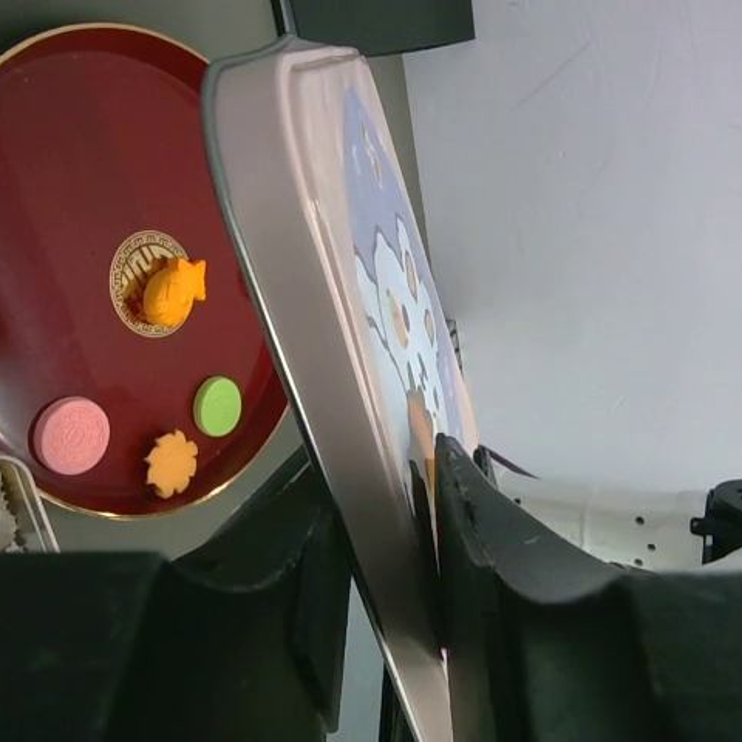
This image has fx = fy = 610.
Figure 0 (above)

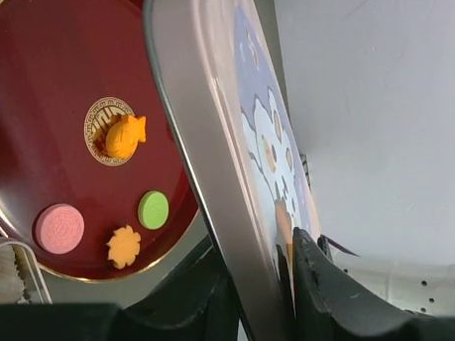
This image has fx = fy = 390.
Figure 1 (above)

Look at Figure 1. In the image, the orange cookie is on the left.
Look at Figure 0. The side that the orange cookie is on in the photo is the left.
